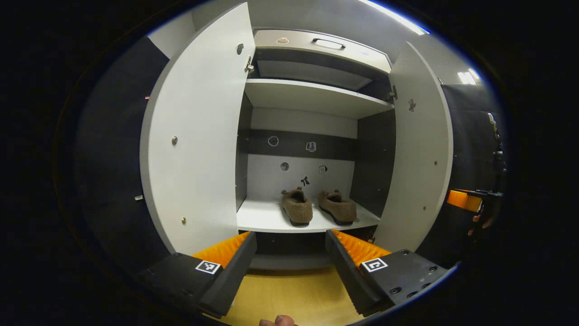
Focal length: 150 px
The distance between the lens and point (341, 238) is 116 millimetres.
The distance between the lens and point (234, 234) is 312 millimetres.
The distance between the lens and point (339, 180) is 656 millimetres.
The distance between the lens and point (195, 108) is 133 millimetres.
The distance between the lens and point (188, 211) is 133 millimetres.
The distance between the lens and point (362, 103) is 412 millimetres.
